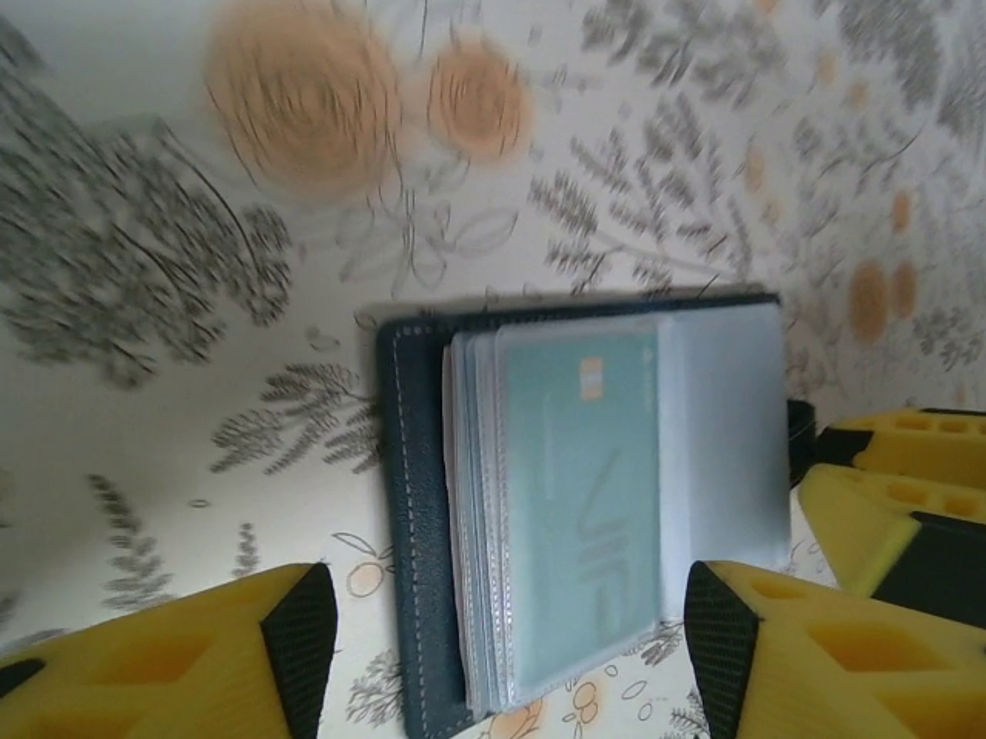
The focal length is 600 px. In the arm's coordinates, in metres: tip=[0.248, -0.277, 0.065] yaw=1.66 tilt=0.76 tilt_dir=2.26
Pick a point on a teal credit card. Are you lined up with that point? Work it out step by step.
Teal credit card: pixel (578, 493)
Where the gripper would land if lowered straight down: (367, 516)
Error right in the image ≈ 0.052 m
Error up in the image ≈ -0.001 m
Image right, in the arm's axes = (cos(yaw), sin(yaw)) = (cos(1.66), sin(1.66)) = (-0.089, 0.996)
Image up, in the arm's axes = (-sin(yaw), cos(yaw)) = (-0.996, -0.089)
Move = error right × image right + error up × image up = 0.052 × (-0.089, 0.996) + (-0.001) × (-0.996, -0.089) = (-0.004, 0.052) m
Target = tip + move = (0.248, -0.277) + (-0.004, 0.052) = (0.244, -0.225) m
Distance to move = √((-0.004)² + 0.052²) = 0.052 m
Lined up (within 0.02 m)? 0.052 ≥ 0.02, so no
